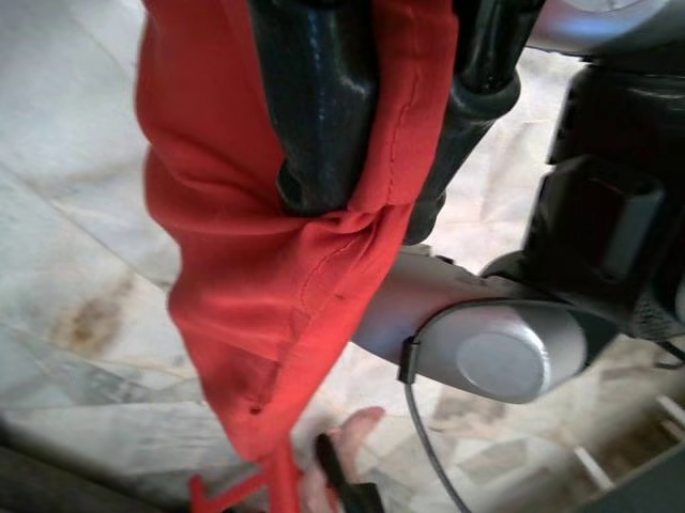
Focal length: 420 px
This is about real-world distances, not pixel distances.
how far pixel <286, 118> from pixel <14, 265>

approximately 0.985 m

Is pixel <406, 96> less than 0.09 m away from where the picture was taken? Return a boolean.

true

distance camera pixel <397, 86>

approximately 0.057 m

